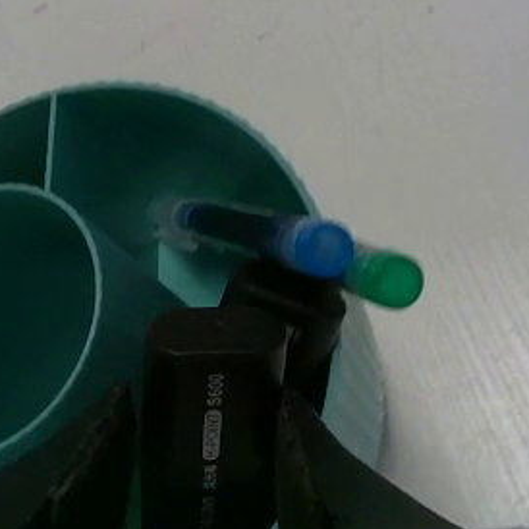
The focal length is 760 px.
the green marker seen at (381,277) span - 1.2 cm
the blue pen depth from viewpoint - 12.8 cm
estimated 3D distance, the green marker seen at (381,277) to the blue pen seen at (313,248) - 1.2 cm
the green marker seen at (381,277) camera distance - 12.3 cm
